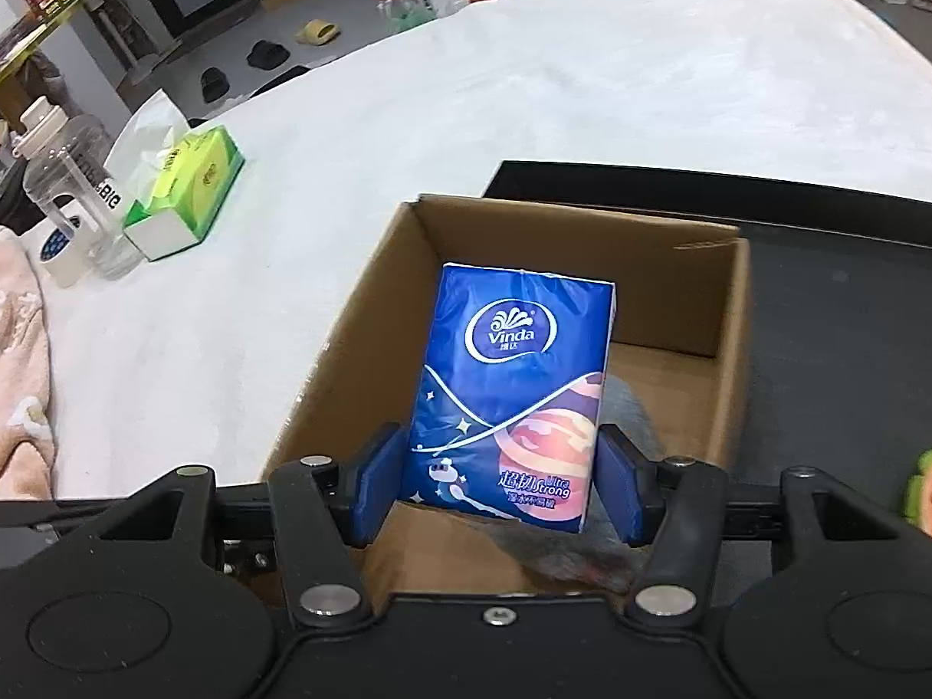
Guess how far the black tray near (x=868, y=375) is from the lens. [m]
Roughly 0.250 meters from the viewpoint.

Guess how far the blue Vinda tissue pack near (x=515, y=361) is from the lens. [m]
Roughly 0.136 meters from the viewpoint.

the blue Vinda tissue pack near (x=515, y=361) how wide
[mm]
About 44 millimeters across.

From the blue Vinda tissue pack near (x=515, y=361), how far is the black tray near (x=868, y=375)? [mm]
They're about 222 millimeters apart.

